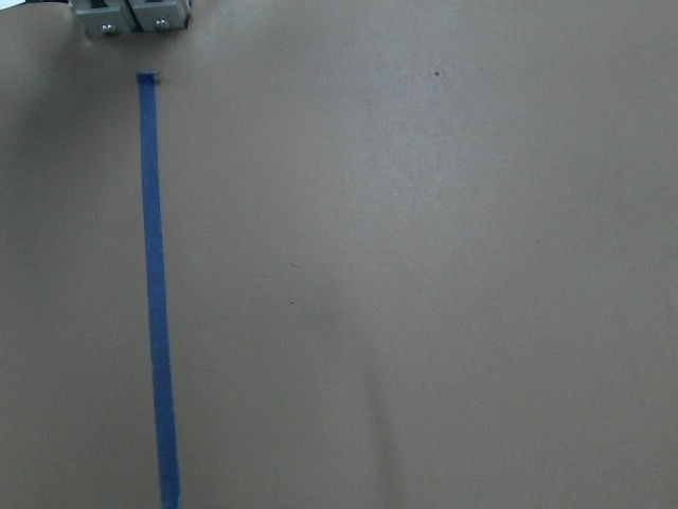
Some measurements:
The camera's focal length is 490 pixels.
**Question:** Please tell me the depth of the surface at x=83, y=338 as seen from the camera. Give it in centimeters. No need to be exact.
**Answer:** 27 cm.

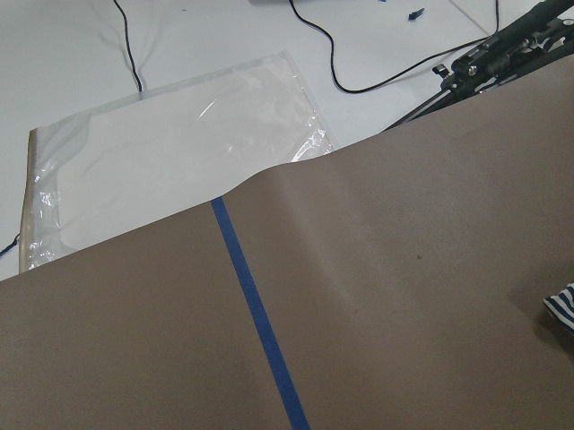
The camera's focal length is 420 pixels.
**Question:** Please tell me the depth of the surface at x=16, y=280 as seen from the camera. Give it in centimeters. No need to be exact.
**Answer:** 33 cm.

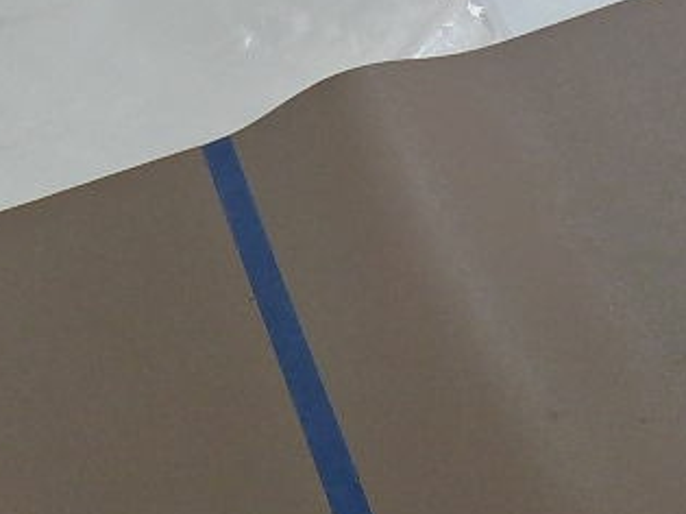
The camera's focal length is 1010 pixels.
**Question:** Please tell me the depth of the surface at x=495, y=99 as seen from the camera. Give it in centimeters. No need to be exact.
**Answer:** 34 cm.

